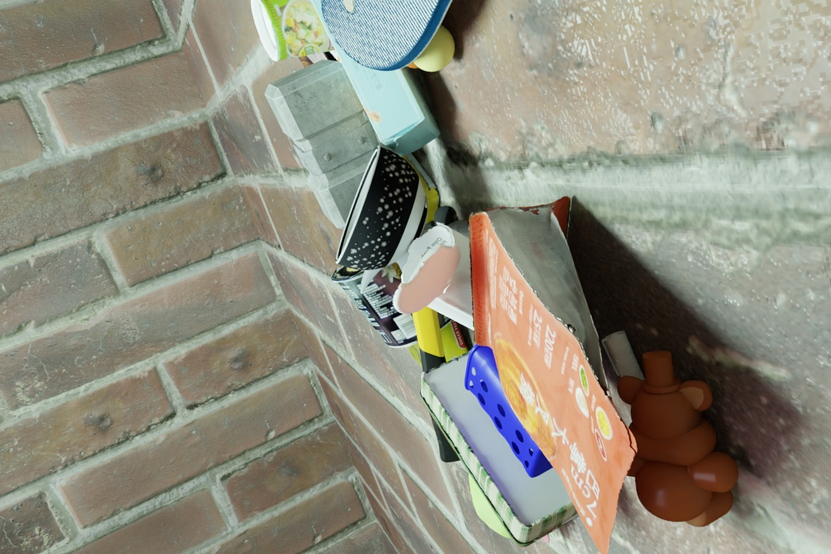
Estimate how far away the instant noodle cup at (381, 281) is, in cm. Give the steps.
Opposite edges: (342, 289), (459, 232)
Real size ≈ 15.7 cm
Apparent size = √((459 - 342)² + (289 - 232)²) = 130 px
Focal length ≈ 710 px
Depth = focal length × real size / apparent size = 710 × 15.7 / 130 = 85.7 cm
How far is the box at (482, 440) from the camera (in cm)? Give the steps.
Opposite edges: (440, 365), (551, 531)
Real size ≈ 20.5 cm
Apparent size = √((551 - 440)² + (531 - 365)²) = 200 px
Depth = focal length × real size / apparent size = 710 × 20.5 / 200 = 72.8 cm
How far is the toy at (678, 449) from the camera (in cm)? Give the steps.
Opposite edges: (644, 353), (703, 526)
Real size ≈ 13.1 cm
Apparent size = √((703 - 644)² + (526 - 353)²) = 183 px
Depth = focal length × real size / apparent size = 710 × 13.1 / 183 = 50.8 cm
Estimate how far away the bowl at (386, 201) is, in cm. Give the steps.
Opposite edges: (402, 156), (360, 270)
Real size ≈ 11.9 cm
Apparent size = √((402 - 360)² + (270 - 156)²) = 121 px
Depth = focal length × real size / apparent size = 710 × 11.9 / 121 = 69.8 cm
